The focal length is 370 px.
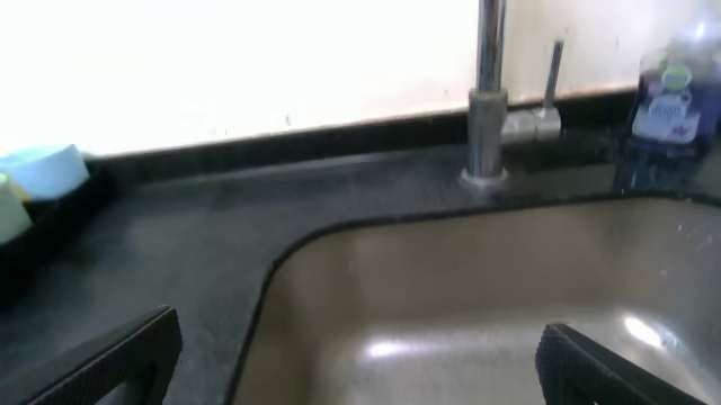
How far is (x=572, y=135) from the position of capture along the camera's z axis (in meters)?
0.478

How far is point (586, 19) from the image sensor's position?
0.426m

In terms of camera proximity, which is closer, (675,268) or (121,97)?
(675,268)

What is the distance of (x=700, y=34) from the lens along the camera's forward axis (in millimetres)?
365

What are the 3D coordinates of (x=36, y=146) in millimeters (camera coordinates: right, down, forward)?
(-403, -74, 457)

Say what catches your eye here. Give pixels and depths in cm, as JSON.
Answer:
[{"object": "blue soap bottle", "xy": [670, 96], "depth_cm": 38.9}, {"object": "faucet", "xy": [488, 101], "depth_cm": 36.0}]

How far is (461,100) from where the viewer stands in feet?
1.536

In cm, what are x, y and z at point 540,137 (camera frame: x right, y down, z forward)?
(18.7, -7.1, 38.1)

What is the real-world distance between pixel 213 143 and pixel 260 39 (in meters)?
0.147

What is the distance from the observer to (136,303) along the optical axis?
322 mm

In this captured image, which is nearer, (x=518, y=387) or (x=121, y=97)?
(x=518, y=387)

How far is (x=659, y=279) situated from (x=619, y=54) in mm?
271

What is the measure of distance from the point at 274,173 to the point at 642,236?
42.9 centimetres

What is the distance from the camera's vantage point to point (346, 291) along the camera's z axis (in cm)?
40.8

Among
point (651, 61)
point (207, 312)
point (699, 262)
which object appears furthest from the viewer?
point (651, 61)

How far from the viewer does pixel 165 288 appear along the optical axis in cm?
33.4

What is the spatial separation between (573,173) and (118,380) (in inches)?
17.37

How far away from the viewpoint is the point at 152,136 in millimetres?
488
